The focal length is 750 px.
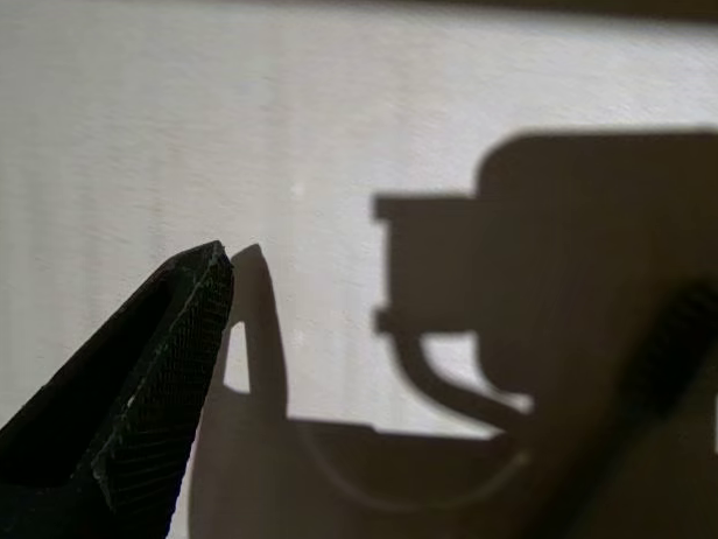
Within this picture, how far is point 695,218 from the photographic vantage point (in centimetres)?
12.0

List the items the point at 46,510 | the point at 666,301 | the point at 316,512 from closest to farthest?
the point at 46,510 → the point at 666,301 → the point at 316,512

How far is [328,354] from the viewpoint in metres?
0.139

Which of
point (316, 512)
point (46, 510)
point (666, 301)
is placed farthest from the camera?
point (316, 512)

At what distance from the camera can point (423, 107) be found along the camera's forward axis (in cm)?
13.0

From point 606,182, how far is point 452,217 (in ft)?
0.088

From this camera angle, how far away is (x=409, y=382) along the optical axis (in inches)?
5.33

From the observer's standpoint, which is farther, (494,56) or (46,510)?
(494,56)

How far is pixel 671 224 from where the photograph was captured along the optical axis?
121mm

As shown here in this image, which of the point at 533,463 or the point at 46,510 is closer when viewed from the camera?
the point at 46,510

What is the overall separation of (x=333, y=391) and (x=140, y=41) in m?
0.072

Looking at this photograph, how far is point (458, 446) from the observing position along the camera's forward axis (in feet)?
0.441

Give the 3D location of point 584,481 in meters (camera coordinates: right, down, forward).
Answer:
(0.040, 0.038, 0.129)

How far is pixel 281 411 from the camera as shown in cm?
14.3

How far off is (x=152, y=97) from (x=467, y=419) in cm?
8.1

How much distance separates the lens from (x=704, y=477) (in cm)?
12.4

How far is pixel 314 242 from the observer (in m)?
0.137

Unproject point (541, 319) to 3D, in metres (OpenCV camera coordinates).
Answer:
(0.032, 0.009, 0.128)

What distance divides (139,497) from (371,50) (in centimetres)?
8.1

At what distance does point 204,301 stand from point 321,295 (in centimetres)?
3.1

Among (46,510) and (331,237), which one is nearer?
(46,510)

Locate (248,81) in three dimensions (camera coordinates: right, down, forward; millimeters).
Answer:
(-19, -33, 137)

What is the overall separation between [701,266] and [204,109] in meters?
0.091
